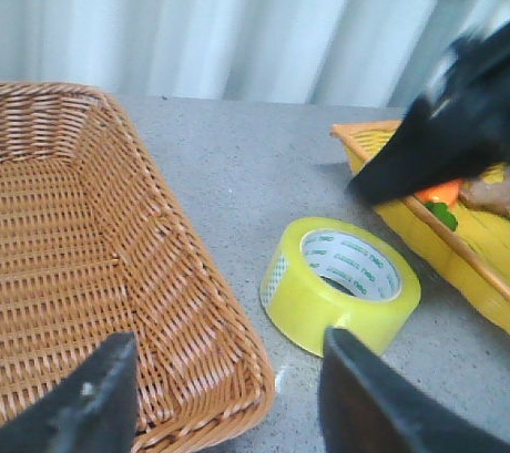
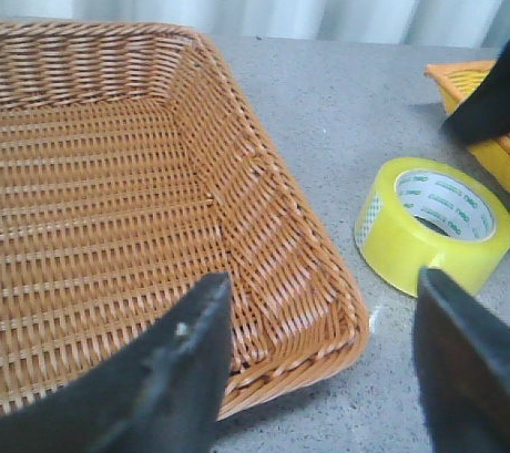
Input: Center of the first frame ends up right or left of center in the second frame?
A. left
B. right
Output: B
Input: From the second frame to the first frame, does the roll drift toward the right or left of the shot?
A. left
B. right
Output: A
